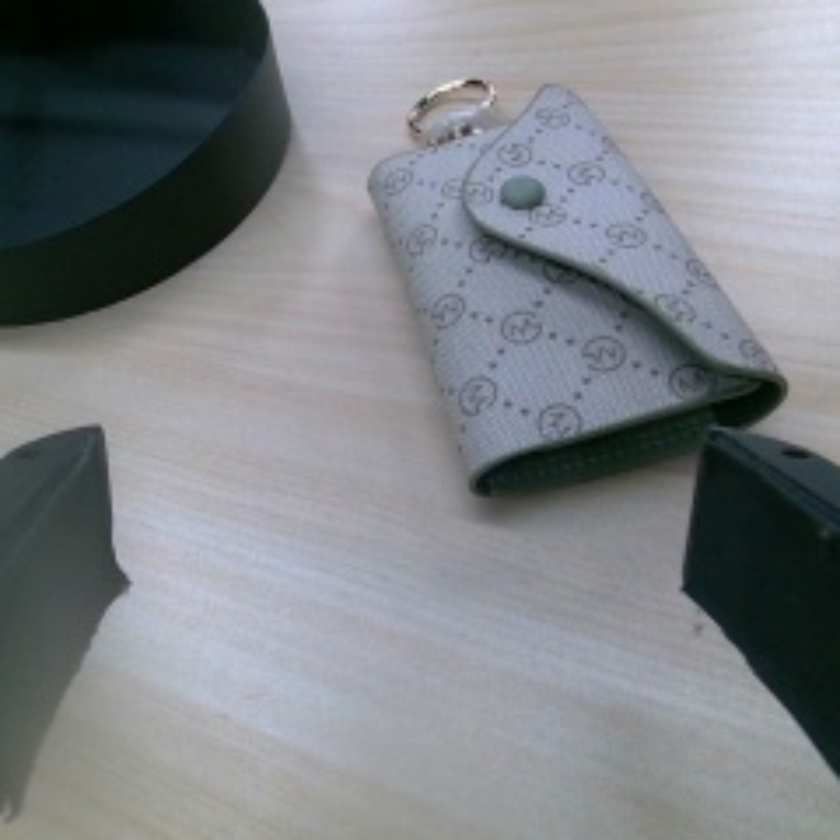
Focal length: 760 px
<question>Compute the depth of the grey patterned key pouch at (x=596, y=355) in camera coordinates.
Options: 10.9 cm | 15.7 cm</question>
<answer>15.7 cm</answer>
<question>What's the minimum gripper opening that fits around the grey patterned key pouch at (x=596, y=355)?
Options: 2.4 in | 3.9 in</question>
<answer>2.4 in</answer>
